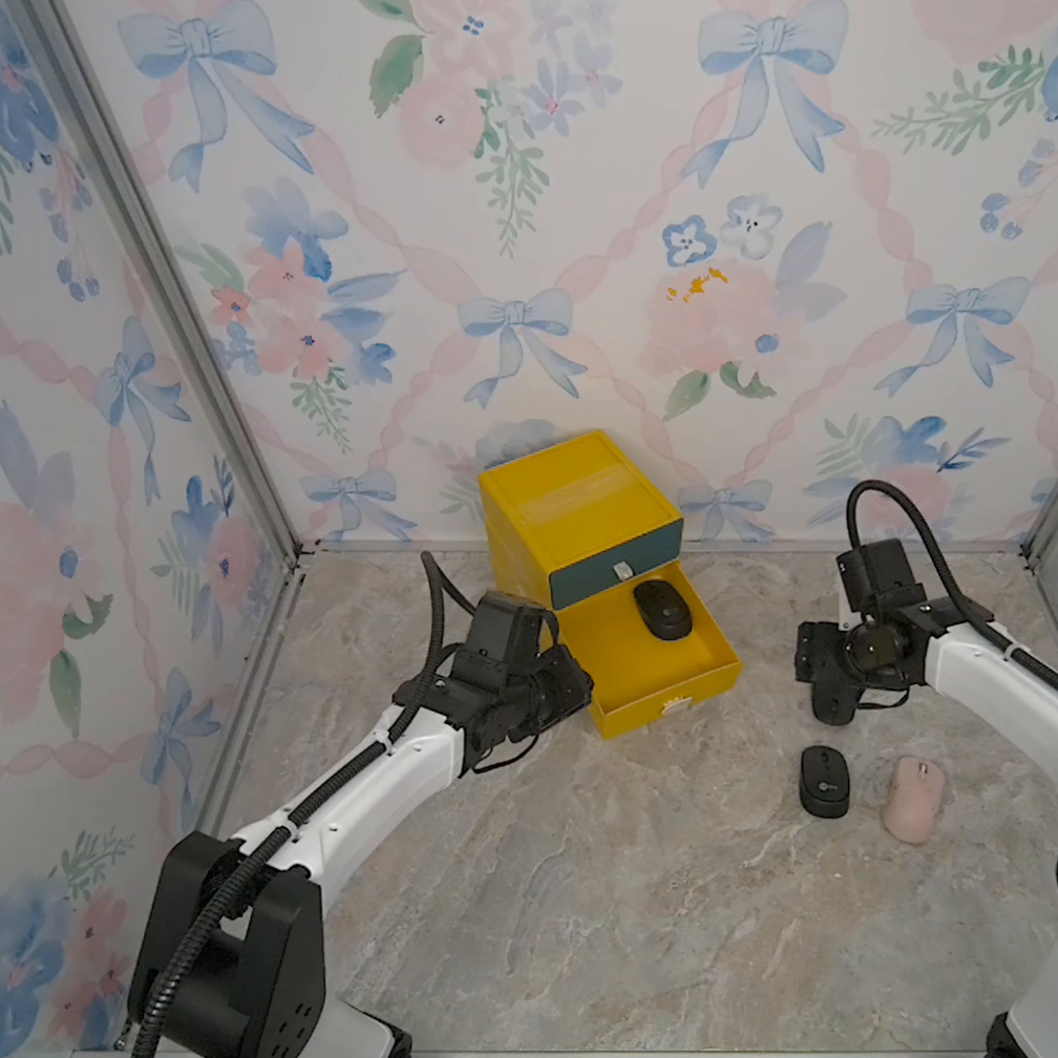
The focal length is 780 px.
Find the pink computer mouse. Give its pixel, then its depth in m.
(912, 800), 0.942 m
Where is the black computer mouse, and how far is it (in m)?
(825, 770), 0.967 m
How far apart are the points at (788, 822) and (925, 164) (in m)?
0.757
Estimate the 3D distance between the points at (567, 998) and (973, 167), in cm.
99.4
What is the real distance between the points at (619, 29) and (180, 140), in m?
0.471
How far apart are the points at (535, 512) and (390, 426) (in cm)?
30.2
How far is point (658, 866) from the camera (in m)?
0.915
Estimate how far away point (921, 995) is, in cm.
82.7
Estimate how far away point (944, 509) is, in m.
1.234
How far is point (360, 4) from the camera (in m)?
0.739
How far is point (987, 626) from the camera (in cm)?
65.5
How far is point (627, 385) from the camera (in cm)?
106.7
